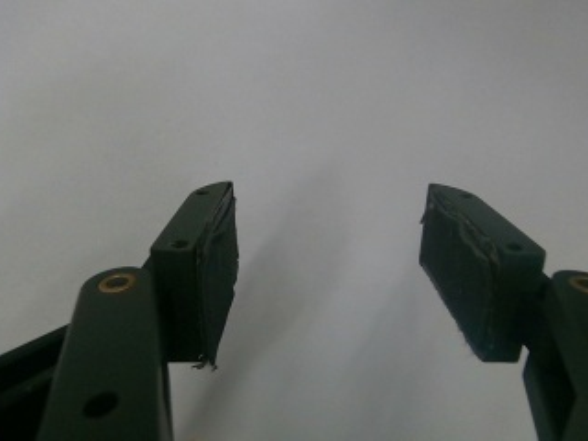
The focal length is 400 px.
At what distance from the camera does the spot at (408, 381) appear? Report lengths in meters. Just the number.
0.141
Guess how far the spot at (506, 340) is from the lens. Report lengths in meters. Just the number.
0.077
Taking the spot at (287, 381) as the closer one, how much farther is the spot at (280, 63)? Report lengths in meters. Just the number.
0.029
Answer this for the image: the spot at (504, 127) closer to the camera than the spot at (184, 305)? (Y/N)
N.
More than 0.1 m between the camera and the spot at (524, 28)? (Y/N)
Y.
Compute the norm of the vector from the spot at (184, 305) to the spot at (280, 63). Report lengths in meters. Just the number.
0.122
